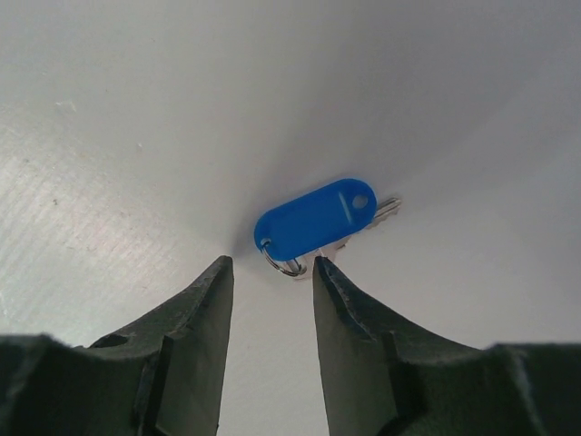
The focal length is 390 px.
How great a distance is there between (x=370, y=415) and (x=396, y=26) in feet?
0.38

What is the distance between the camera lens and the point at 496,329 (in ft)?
0.68

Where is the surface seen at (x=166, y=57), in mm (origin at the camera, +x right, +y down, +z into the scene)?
(-38, -50, 119)

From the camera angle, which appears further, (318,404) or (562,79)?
(318,404)

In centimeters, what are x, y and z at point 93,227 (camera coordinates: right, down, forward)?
(-7.2, 0.4, 14.1)

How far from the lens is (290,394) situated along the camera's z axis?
20.3cm

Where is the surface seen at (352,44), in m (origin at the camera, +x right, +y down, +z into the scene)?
(0.020, -0.056, 0.127)

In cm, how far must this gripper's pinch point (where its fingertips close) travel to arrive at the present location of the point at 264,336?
5.0

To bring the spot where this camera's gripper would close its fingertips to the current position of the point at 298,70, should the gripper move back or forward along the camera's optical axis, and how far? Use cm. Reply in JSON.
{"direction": "back", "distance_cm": 2.1}

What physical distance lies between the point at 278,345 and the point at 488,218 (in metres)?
0.11

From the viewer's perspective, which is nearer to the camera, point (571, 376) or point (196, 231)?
point (571, 376)

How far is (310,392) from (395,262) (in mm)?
87

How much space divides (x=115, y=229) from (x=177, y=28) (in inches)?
2.90

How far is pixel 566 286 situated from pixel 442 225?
88 millimetres

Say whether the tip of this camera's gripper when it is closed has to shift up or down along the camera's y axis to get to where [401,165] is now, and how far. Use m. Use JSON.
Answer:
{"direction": "up", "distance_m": 0.037}

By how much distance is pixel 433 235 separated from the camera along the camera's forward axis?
17.0 cm

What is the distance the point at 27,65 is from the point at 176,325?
93 mm

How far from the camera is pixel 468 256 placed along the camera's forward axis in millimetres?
180

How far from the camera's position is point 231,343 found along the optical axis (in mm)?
179

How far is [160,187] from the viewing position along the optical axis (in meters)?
0.14

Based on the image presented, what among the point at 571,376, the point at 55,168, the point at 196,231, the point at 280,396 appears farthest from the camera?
the point at 280,396

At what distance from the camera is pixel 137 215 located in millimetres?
142

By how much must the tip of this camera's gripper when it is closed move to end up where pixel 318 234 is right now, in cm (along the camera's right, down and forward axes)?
(1.8, -1.1, 0.3)

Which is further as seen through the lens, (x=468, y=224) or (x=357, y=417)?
(x=468, y=224)

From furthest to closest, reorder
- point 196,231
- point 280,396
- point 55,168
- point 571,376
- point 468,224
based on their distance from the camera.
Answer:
1. point 280,396
2. point 468,224
3. point 196,231
4. point 55,168
5. point 571,376

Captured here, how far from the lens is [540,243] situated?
0.18m

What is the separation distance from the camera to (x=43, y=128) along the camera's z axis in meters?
0.12
